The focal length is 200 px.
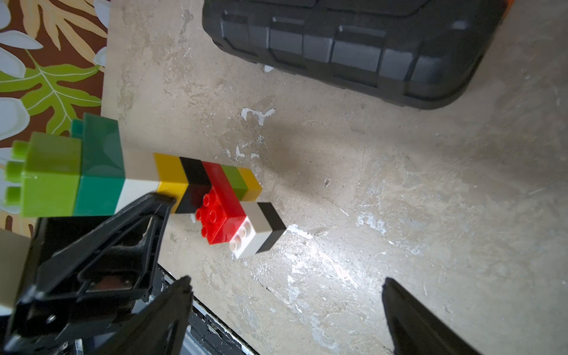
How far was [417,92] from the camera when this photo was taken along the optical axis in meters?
0.14

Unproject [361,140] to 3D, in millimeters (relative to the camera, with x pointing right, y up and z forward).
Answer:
(86, 36, 216)

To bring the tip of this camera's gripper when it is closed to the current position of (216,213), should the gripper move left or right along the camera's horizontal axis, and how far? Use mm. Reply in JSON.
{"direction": "left", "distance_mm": 53}

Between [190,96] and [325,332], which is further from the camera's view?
[190,96]

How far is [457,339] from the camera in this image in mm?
61

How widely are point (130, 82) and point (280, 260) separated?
515mm

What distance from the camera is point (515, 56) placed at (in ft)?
0.52

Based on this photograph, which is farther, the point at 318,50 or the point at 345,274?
the point at 345,274

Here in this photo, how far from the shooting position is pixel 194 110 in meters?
0.36

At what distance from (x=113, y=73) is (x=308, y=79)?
56.1 centimetres

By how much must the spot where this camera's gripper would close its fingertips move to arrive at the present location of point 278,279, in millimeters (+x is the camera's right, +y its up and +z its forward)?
(-6, -80, 177)

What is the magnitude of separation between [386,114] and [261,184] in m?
0.17

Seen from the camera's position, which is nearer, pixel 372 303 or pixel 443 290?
pixel 443 290

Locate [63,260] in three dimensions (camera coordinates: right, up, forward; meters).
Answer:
(-0.138, -0.050, 0.126)

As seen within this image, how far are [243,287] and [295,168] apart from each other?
18.9 centimetres

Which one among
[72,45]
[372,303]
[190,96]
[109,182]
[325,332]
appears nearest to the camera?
[109,182]

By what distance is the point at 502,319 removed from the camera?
164 mm

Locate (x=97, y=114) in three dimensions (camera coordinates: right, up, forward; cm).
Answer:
(-54.7, 17.1, 58.8)

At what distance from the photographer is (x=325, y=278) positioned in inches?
9.38

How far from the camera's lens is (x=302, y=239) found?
253 mm

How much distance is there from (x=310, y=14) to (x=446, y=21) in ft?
0.31

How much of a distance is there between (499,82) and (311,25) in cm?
15.9

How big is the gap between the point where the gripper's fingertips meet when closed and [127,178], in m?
0.12

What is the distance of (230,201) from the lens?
0.539 ft

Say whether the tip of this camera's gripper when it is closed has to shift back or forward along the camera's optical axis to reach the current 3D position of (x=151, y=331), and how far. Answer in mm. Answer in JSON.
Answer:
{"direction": "back", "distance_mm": 25}

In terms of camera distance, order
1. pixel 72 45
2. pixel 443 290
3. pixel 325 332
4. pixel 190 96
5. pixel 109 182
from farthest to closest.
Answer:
1. pixel 72 45
2. pixel 190 96
3. pixel 325 332
4. pixel 443 290
5. pixel 109 182

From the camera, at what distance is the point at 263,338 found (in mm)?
285
